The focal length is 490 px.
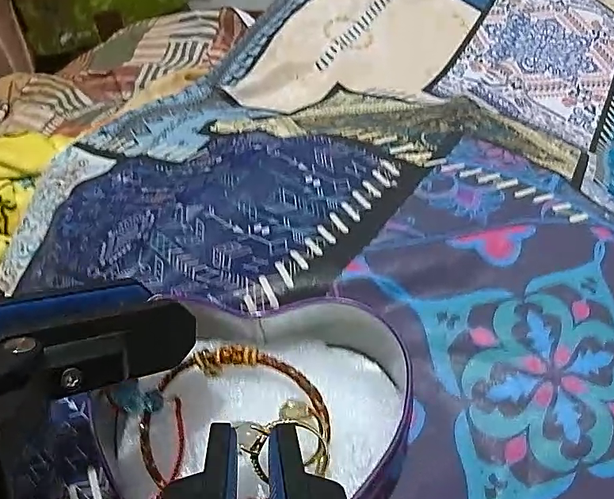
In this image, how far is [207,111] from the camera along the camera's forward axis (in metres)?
0.39

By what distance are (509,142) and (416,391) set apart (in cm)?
20.2

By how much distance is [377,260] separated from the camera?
200 millimetres

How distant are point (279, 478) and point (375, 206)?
156 millimetres

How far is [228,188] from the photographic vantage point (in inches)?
9.53

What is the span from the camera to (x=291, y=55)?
466 mm

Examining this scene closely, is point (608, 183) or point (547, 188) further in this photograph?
point (608, 183)

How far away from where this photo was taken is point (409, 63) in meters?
0.48

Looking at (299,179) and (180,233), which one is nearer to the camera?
(180,233)

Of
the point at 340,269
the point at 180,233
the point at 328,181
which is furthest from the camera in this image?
the point at 328,181

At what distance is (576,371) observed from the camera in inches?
6.30

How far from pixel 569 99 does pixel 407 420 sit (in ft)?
1.44

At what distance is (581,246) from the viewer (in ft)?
0.65

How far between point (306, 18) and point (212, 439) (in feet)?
1.60

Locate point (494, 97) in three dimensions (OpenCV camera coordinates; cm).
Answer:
(17.7, -14.6, 42.1)

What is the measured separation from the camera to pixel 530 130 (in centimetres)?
34.5

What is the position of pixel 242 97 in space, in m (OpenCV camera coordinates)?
(-0.056, -0.141, 0.436)

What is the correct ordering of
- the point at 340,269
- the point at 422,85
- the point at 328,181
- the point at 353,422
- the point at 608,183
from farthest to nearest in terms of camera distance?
the point at 422,85, the point at 608,183, the point at 328,181, the point at 340,269, the point at 353,422

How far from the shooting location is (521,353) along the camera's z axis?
169mm

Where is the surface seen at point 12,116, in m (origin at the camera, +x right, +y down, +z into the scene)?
(-0.502, -0.253, 0.725)

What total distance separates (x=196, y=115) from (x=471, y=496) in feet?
1.06

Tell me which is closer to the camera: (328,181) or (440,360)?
(440,360)

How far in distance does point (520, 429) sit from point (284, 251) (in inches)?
4.74
